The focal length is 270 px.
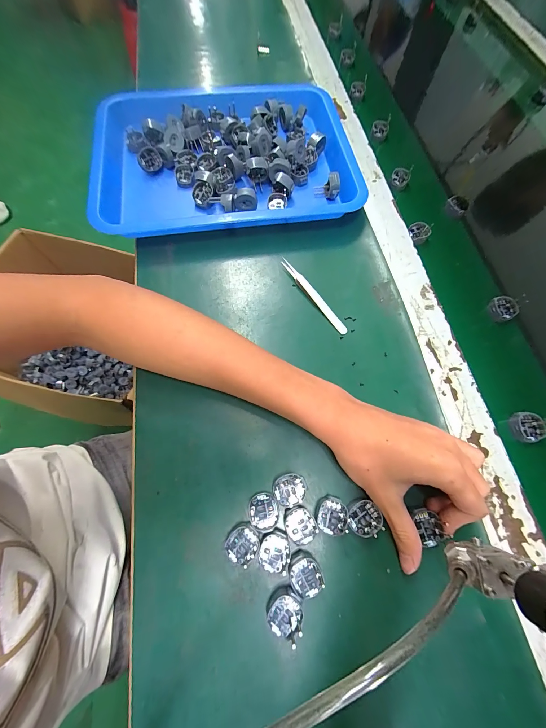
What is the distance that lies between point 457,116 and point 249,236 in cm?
120.4

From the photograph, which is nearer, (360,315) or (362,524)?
(362,524)

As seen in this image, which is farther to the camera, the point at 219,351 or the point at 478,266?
the point at 478,266

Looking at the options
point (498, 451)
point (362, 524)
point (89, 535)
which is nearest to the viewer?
point (362, 524)

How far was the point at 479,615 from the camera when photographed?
0.21 meters

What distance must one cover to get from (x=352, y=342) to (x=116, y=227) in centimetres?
28.8

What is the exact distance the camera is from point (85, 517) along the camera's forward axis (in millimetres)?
349

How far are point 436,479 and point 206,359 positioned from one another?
0.636ft

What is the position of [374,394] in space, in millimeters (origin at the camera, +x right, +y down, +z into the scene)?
(102, 31, 276)

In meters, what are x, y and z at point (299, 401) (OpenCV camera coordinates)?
(0.021, 0.030, 0.218)

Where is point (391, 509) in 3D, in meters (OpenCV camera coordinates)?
(0.094, 0.115, 0.215)

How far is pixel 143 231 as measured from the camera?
305mm

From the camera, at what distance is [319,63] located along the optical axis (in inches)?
19.21

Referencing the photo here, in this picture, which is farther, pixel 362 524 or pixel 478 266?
pixel 478 266

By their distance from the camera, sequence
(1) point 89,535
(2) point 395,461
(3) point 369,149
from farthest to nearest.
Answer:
(3) point 369,149 → (1) point 89,535 → (2) point 395,461

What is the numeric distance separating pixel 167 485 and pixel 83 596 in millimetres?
210

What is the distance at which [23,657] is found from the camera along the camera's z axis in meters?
0.21

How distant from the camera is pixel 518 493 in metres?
0.24

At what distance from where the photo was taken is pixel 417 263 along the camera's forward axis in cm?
33.6

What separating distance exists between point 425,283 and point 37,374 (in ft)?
3.21

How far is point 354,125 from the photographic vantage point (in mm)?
432

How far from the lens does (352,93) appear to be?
0.47 m

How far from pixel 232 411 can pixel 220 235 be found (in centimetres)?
22.7
